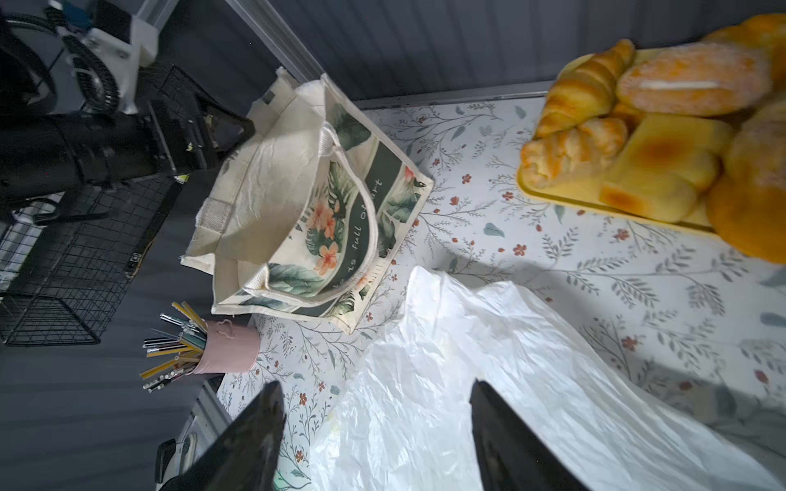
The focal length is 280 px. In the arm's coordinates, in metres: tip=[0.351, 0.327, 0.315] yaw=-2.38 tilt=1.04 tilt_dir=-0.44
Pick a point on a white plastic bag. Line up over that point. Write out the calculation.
White plastic bag: pixel (510, 383)
Spot straight below the gripper: (511, 388)
Gap right in the image ≈ 0.010 m
Gap up in the image ≈ 0.004 m
Image right, in the arm's axes = (cos(yaw), sin(yaw)) = (cos(-2.38), sin(-2.38)) = (-0.724, -0.690)
Image up, in the arm's axes = (-sin(yaw), cos(yaw)) = (0.690, -0.724)
Move = gap right × image right + gap up × image up = 0.010 × (-0.724, -0.690) + 0.004 × (0.690, -0.724) = (-0.004, -0.010) m
New position = tip + move = (0.351, 0.327) + (-0.004, -0.010) = (0.347, 0.317) m
Distance to move = √((-0.004)² + (-0.010)²) = 0.011 m
Lined up before the move (within 0.02 m)? 0.011 < 0.02, so yes
